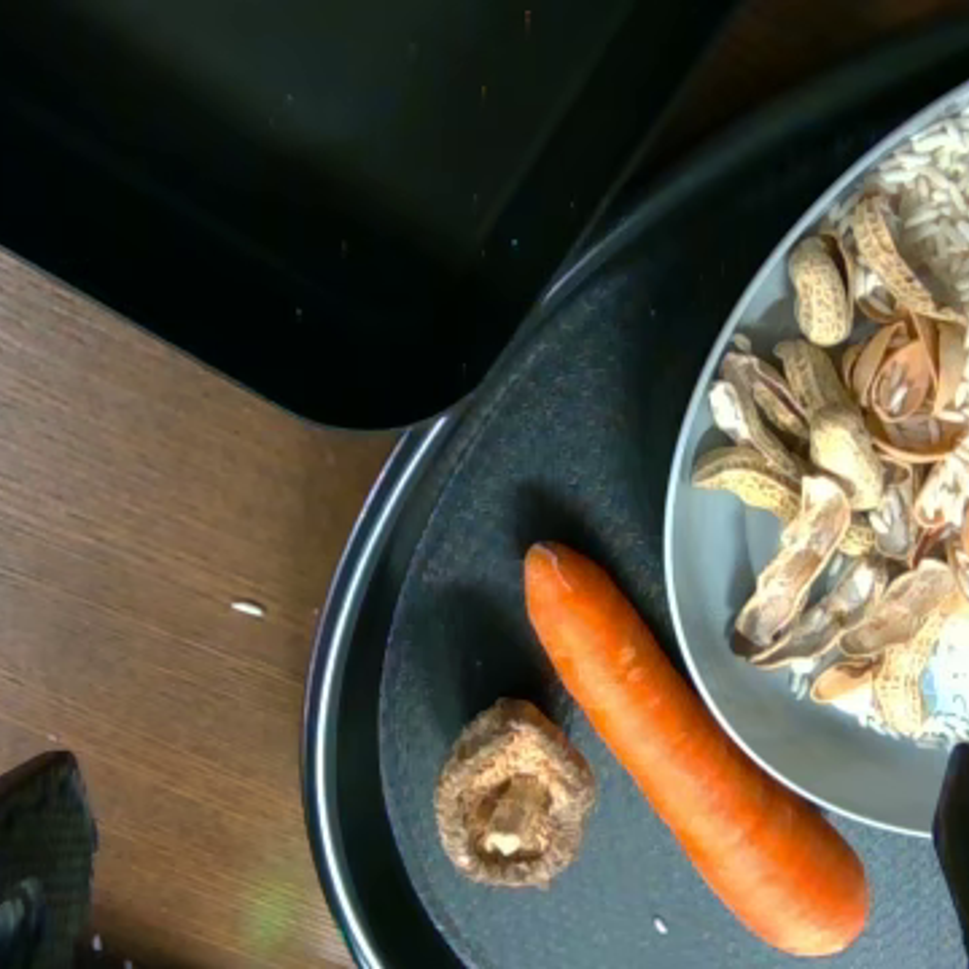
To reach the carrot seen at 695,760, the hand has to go right.
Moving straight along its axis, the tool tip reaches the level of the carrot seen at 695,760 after 7.8 centimeters.
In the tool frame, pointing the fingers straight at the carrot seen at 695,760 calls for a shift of 3.9 centimeters right and 6.9 centimeters down.
